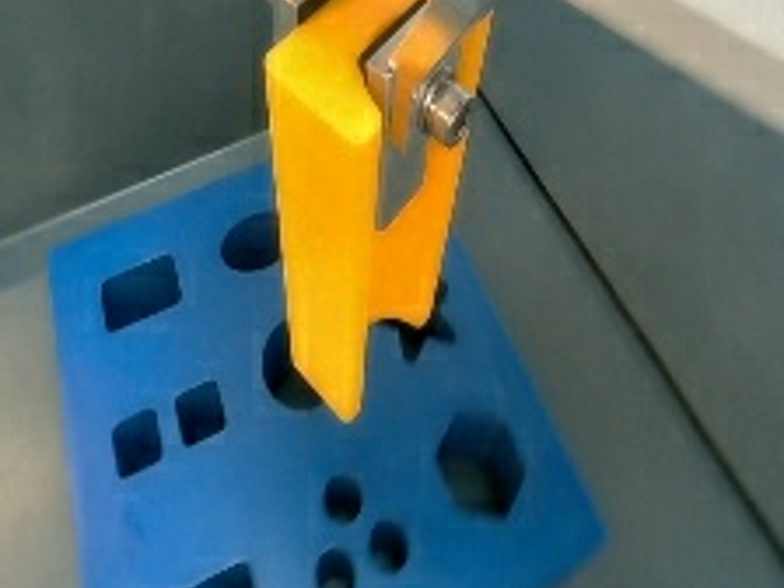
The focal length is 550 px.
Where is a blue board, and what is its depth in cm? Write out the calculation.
Location: (250, 554)
Opposite edges: (70, 468), (546, 416)
Size in the image = √((546 - 70)² + (468 - 416)²) = 479 px
Actual size ≈ 23.7 cm
Distance = focal length · actual size / size in the image = 550 · 23.7 / 479 = 27.2 cm
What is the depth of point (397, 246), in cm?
17.5
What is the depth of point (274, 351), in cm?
30.8
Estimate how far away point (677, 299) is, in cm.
32.8
